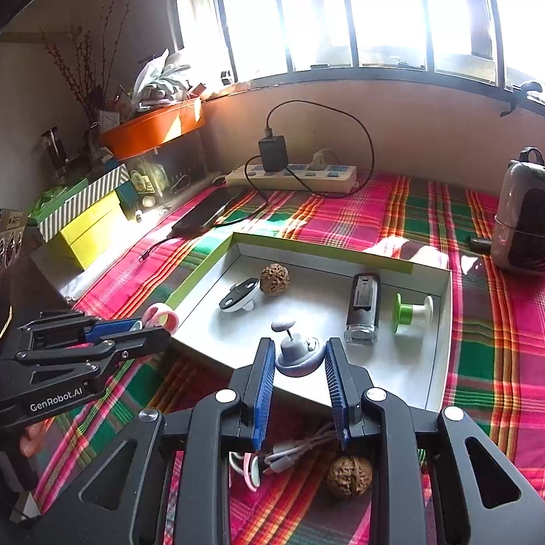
Would it be a mistake to describe the grey joystick-like knob as being to the right of the green-and-white spool in this photo?
A: no
B: yes
Answer: B
If you counted objects on each side of the photo's vertical midline, which side's count, left or right, would include the green-and-white spool?
A: left
B: right
Answer: B
If the gripper always grabs whichever remaining object is closest to the camera, would it grab the black round gadget later than the grey joystick-like knob?
A: yes
B: no
Answer: A
If the camera focused exactly on the black round gadget, would the grey joystick-like knob be blurred because it lies behind the focus or in front of the focus?
A: in front of the focus
B: behind the focus
Answer: A
If the camera pans steadily, which direction, left or right, keeps the shallow white box seen at (437, 377) in view the longest?
A: left
B: right
Answer: B
